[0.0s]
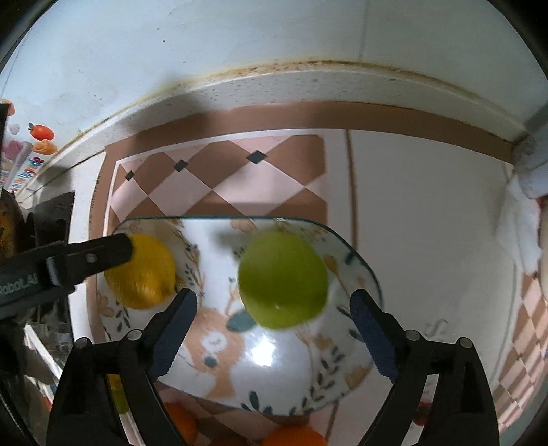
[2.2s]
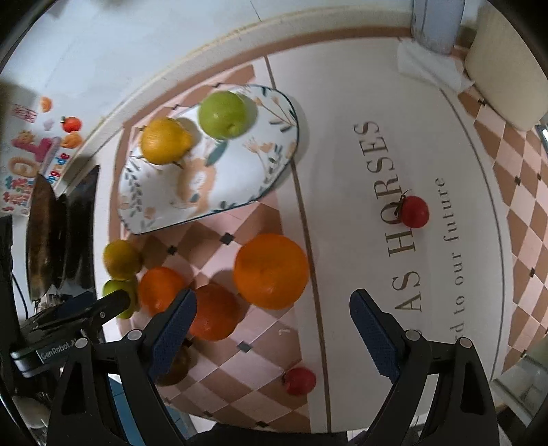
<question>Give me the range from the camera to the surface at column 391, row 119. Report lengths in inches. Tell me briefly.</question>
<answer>Estimated at 7 inches.</answer>
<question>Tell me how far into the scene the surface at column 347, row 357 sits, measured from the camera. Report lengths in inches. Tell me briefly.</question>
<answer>Approximately 7 inches.</answer>
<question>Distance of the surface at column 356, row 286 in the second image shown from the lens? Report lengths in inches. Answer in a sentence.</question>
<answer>It's roughly 7 inches from the lens.</answer>
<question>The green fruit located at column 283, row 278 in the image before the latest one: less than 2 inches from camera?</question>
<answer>Nope</answer>
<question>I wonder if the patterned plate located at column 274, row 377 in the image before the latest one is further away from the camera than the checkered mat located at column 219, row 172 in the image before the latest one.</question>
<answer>Nope</answer>
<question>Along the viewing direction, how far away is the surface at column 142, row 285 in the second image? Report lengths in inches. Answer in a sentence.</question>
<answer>That's 8 inches.</answer>
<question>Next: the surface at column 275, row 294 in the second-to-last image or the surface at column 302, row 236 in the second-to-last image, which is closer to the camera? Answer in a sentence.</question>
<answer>The surface at column 275, row 294 in the second-to-last image is closer.</answer>
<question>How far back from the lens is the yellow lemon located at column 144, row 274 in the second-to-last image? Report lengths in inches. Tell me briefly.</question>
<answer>Close to 5 inches.</answer>
